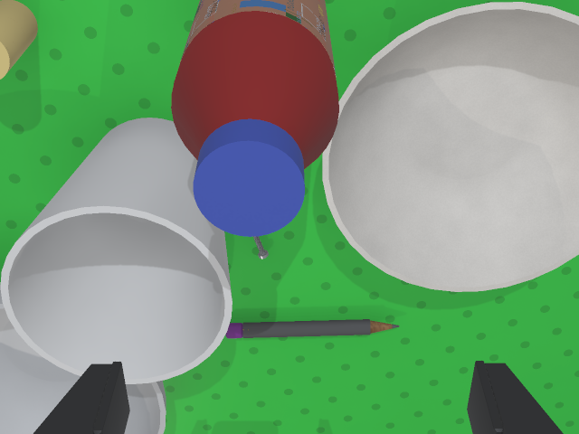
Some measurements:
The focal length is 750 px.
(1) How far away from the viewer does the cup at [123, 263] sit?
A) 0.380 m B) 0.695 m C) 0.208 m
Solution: A
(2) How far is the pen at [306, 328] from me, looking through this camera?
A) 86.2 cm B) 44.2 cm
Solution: B
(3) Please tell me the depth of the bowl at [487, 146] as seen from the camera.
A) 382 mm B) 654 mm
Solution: A
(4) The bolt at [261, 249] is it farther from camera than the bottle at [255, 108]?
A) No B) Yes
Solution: B
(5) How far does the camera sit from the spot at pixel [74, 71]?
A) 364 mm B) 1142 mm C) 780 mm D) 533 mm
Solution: A
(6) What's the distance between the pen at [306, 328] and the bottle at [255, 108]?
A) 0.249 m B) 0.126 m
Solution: A
